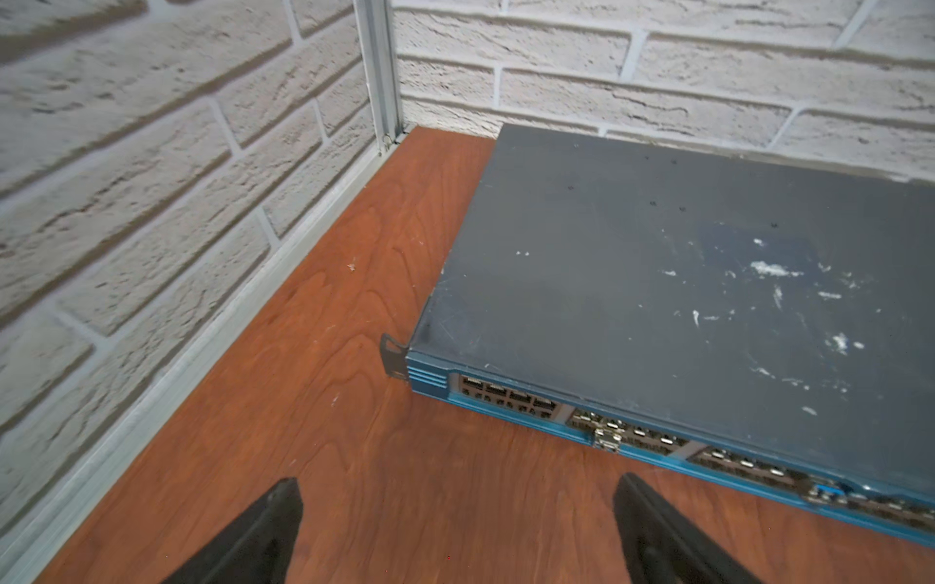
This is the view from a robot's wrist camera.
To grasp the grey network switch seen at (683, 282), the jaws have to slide right.
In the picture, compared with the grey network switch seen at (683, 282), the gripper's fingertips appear lower.
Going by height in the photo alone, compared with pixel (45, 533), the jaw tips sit higher.
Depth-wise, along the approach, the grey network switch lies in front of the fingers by 14.2 cm.
